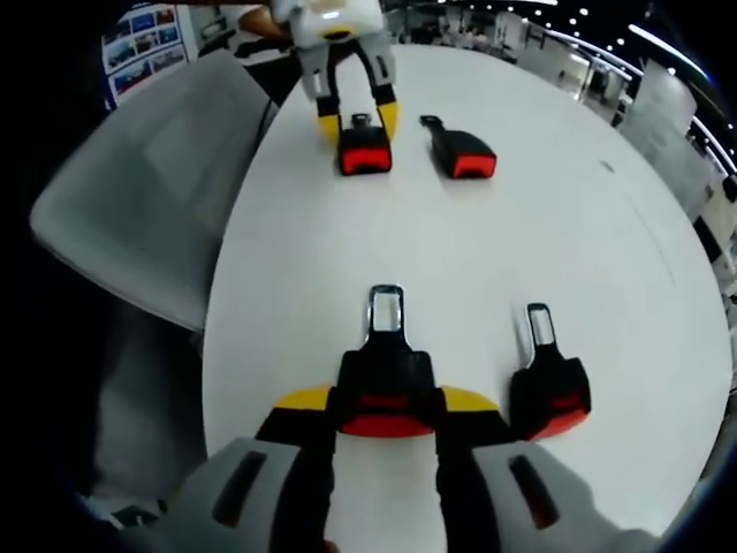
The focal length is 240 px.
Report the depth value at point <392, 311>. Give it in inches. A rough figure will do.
Around 6 inches.

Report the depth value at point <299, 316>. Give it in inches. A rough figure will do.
Around 6 inches.

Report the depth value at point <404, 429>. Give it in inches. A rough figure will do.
Around 4 inches.

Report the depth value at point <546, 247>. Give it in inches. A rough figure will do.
Around 7 inches.

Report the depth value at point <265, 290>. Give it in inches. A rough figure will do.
Around 7 inches.

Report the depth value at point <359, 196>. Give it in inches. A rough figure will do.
Around 8 inches.

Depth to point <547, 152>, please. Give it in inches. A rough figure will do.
Around 10 inches.

